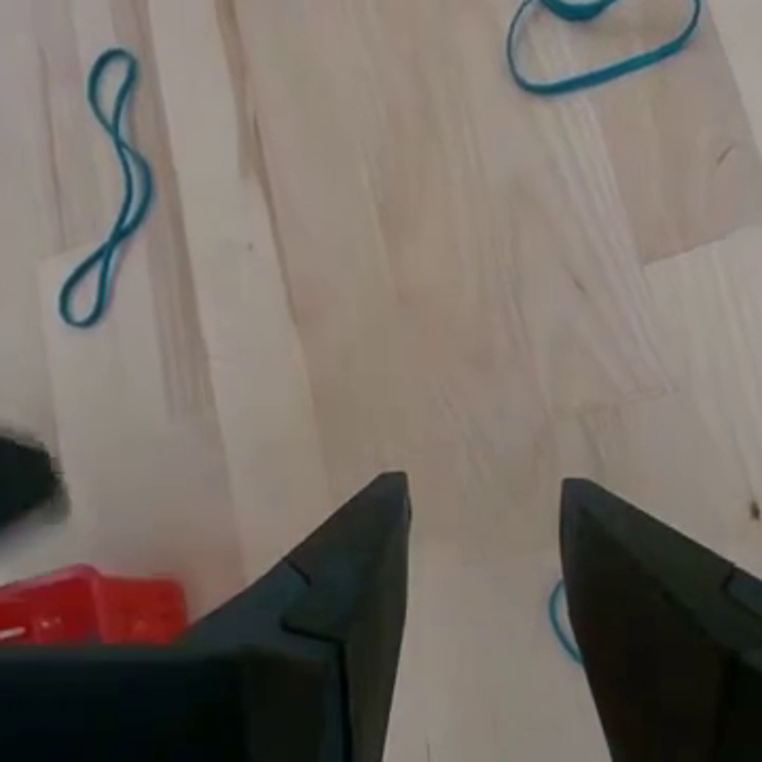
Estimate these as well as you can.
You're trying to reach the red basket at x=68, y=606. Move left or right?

Left.

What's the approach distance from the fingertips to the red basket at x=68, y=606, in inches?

About 4.4 inches.

